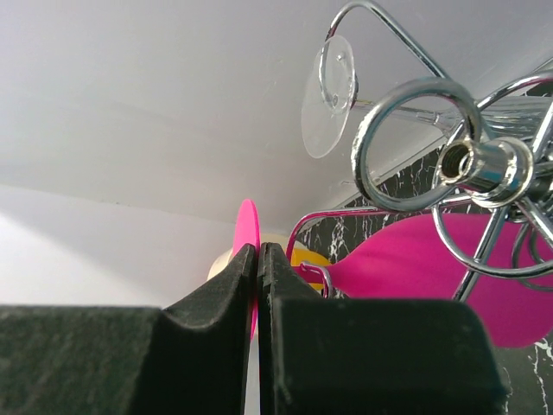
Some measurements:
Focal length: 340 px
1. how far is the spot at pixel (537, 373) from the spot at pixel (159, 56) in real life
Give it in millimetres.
596 mm.
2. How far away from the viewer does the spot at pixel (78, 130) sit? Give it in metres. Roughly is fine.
0.63 m.
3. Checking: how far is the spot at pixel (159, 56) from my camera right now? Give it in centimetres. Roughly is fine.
47 cm.
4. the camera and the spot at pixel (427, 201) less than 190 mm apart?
Yep.
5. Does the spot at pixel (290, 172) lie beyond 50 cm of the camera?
Yep.
